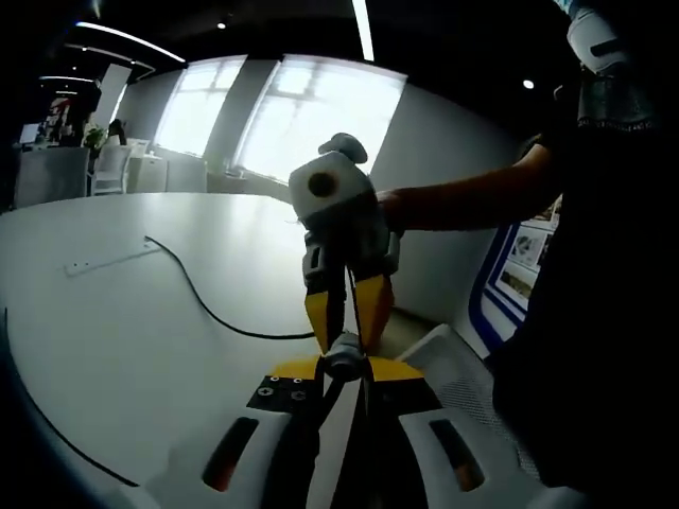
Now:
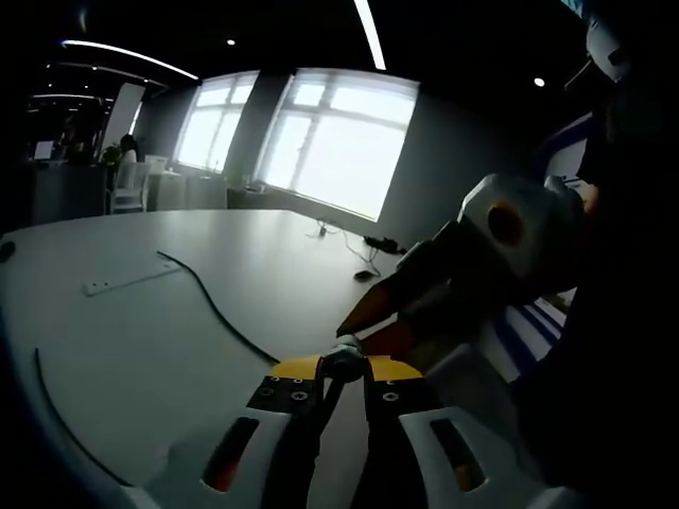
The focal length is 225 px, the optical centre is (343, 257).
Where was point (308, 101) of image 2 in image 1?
[293, 88]
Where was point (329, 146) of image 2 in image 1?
[311, 134]
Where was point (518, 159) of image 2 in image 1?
[500, 156]
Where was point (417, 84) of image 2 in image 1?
[404, 77]
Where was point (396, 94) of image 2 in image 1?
[382, 85]
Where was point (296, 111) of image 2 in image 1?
[280, 98]
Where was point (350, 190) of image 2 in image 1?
hidden
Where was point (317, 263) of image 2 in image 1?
[295, 248]
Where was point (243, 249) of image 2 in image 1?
[222, 232]
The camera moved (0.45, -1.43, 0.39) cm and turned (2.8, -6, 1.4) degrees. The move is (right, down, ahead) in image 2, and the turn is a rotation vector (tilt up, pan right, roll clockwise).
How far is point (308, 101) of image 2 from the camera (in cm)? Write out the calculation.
In image 1: (293, 88)
Lens distortion: too large to triangulate
Depth by eye ≈ 251.8 cm
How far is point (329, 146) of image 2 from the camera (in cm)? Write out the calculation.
In image 1: (311, 134)
Lens distortion: too large to triangulate
Depth by eye ≈ 254.6 cm
